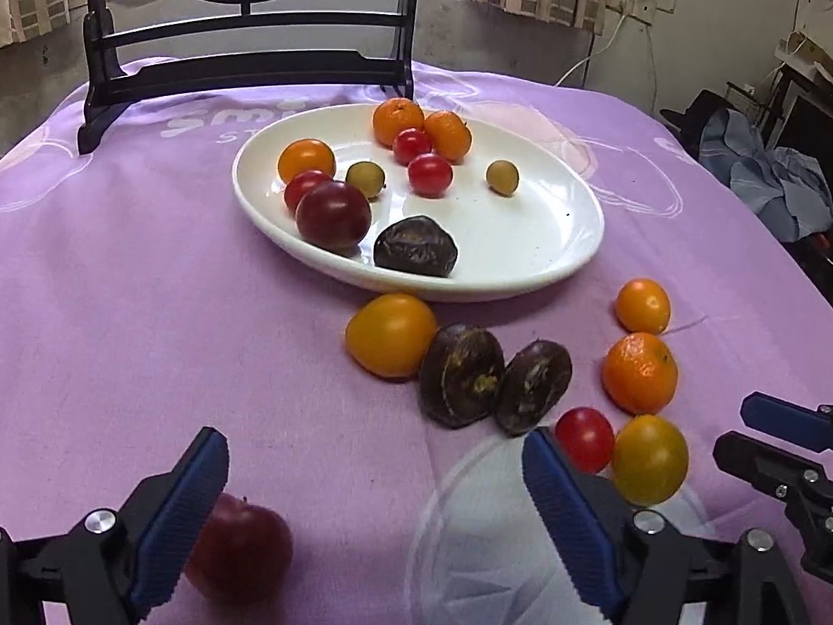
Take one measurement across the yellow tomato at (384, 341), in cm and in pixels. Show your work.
Real span ≈ 3.8 cm
Endpoints: (370, 374), (406, 294)
Apparent span = sqrt((406 - 370)^2 + (374 - 294)^2) = 88 px
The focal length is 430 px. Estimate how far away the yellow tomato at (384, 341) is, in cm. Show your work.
Depth = focal length * real span / apparent span = 430 * 3.8 / 88 = 18.6 cm
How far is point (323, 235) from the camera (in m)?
0.226
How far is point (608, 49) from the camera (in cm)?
91.9
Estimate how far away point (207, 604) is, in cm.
12.2
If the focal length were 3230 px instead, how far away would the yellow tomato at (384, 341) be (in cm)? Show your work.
Depth = focal length * real span / apparent span = 3230 * 3.8 / 88 = 139.5 cm
